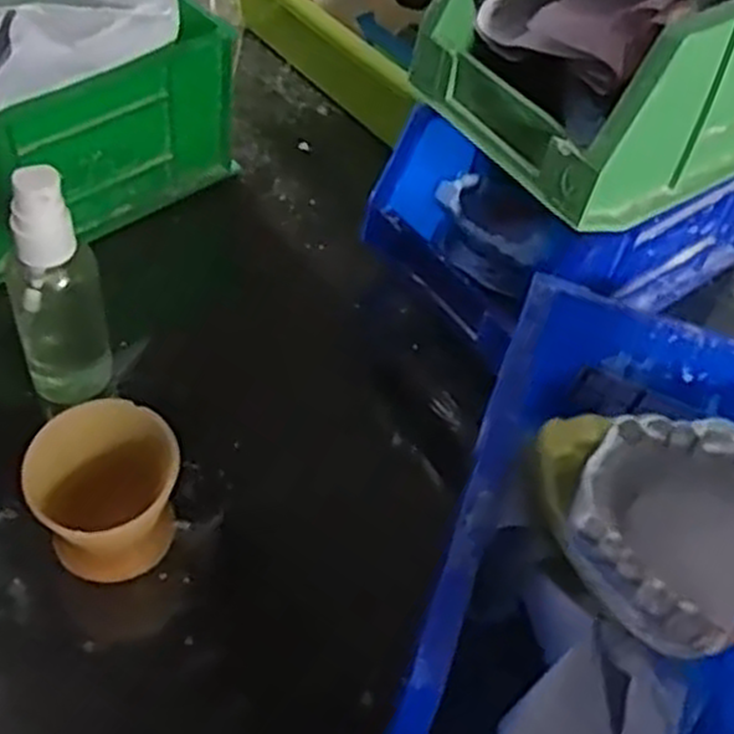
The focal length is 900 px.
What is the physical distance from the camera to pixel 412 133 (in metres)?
0.378

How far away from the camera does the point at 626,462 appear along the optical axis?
282 mm

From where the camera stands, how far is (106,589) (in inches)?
13.10

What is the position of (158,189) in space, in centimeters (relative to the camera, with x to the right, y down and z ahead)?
(-10.4, -8.8, 43.5)

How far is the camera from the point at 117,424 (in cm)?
32.1

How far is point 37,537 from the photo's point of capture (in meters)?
0.339

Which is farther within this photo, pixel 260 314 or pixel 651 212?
pixel 260 314

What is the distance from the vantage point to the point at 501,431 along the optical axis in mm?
287

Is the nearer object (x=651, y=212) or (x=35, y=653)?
(x=35, y=653)

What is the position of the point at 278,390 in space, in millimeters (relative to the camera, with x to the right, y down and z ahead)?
(-40, 10, 404)

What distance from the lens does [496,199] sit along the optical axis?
0.411m

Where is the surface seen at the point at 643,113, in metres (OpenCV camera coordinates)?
(0.088, -0.081, 0.288)

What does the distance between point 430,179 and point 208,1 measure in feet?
1.073

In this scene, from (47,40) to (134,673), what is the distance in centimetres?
23.6

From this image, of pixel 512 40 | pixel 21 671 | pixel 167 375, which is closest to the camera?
pixel 21 671

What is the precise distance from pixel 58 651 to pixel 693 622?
205 mm

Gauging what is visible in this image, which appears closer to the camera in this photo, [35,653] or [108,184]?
[35,653]

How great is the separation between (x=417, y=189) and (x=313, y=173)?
0.306 ft

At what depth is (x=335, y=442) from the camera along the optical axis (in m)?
0.390

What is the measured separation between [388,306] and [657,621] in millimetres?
200

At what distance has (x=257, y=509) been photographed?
0.362 meters

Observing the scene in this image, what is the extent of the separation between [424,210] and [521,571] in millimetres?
174

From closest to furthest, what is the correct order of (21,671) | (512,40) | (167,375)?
(21,671), (512,40), (167,375)
